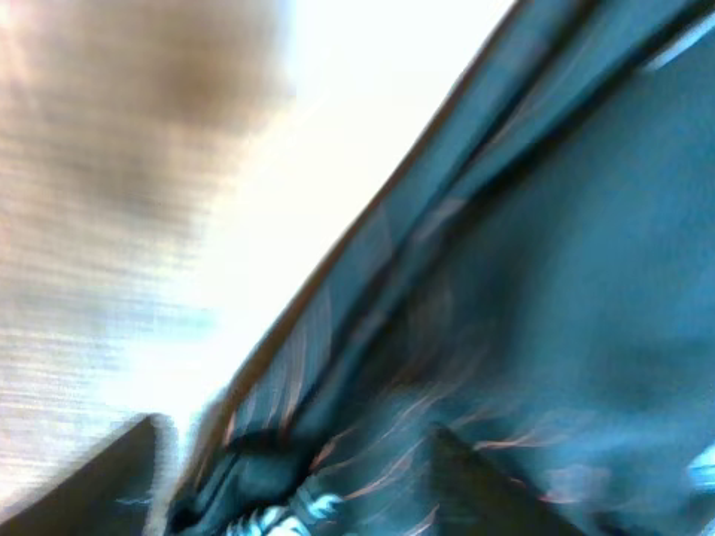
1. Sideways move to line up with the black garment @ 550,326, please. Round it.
right 8 centimeters
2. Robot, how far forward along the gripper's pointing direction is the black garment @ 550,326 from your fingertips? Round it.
5 centimeters
